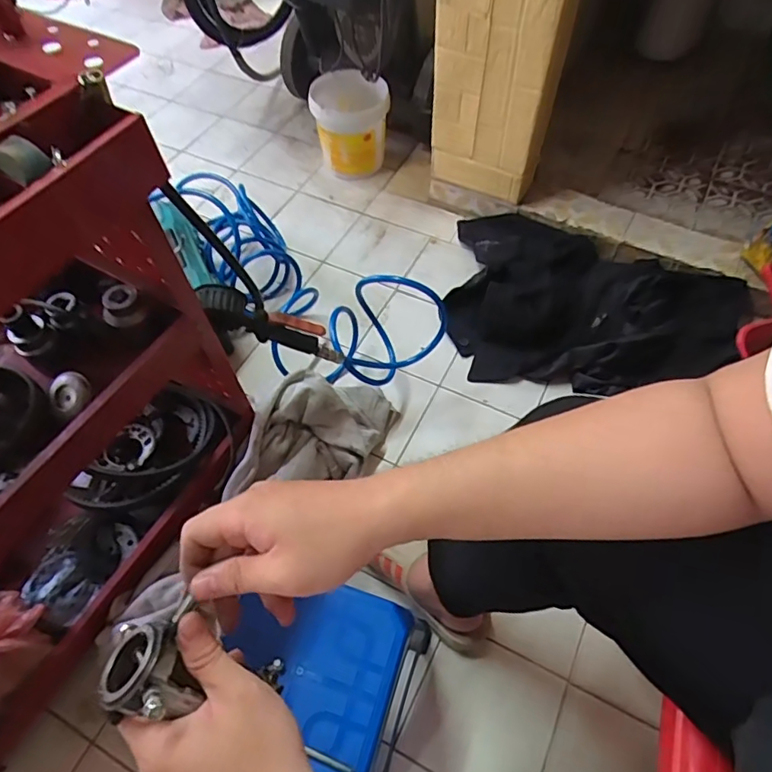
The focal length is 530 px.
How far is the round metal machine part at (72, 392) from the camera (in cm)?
66.0
